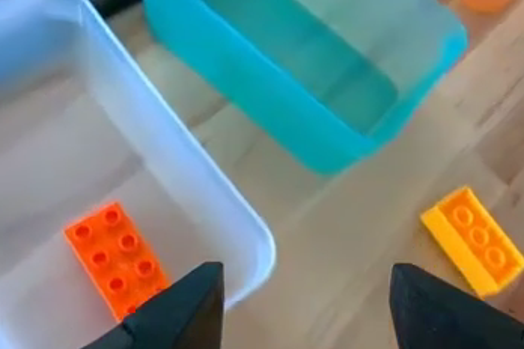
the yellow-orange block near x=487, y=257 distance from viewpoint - 12.1 inches
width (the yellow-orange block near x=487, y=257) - 1.5 inches
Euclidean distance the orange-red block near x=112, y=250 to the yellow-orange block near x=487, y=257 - 8.9 inches
